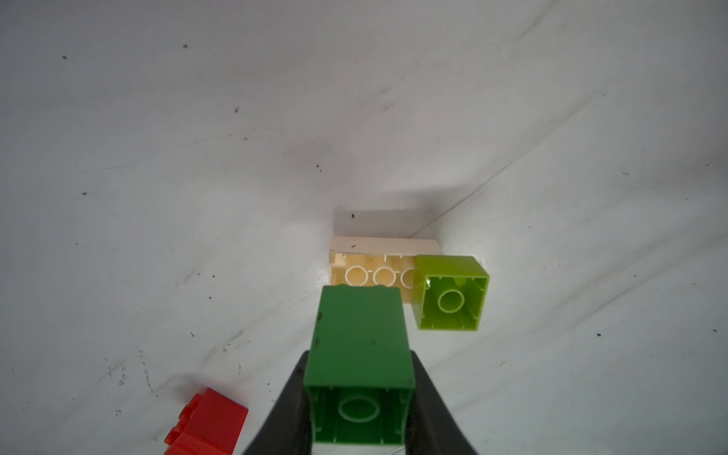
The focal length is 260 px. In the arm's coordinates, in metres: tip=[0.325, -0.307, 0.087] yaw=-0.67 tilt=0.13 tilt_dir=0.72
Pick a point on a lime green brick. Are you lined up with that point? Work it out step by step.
Lime green brick: at (451, 278)
Where the gripper would land: (361, 366)
Gap right in the image ≈ 0.047 m
Gap up in the image ≈ 0.010 m
Image right, in the arm's axes = (cos(yaw), sin(yaw)) = (cos(-0.67), sin(-0.67)) = (0.784, -0.621)
Image up, in the arm's axes = (-sin(yaw), cos(yaw)) = (0.621, 0.784)
Move = gap right · image right + gap up · image up = 0.047 · (0.784, -0.621) + 0.010 · (0.621, 0.784) = (0.043, -0.021) m
New position = tip + move = (0.325, -0.307) + (0.043, -0.021) = (0.368, -0.328) m
Length of the move = √(0.043² + (-0.021)²) = 0.048 m
Lined up (within 0.02 m)? 0.048 ≥ 0.02, so no
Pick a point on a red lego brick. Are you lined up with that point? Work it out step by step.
Red lego brick: at (206, 433)
Where the gripper would land: (361, 366)
Gap right in the image ≈ -0.110 m
Gap up in the image ≈ -0.117 m
Image right, in the arm's axes = (cos(yaw), sin(yaw)) = (cos(-0.67), sin(-0.67)) = (0.784, -0.621)
Image up, in the arm's axes = (-sin(yaw), cos(yaw)) = (0.621, 0.784)
Move = gap right · image right + gap up · image up = -0.110 · (0.784, -0.621) + (-0.117) · (0.621, 0.784) = (-0.159, -0.023) m
New position = tip + move = (0.325, -0.307) + (-0.159, -0.023) = (0.166, -0.330) m
Length of the move = √((-0.159)² + (-0.023)²) = 0.161 m
Lined up (within 0.02 m)? 0.161 ≥ 0.02, so no
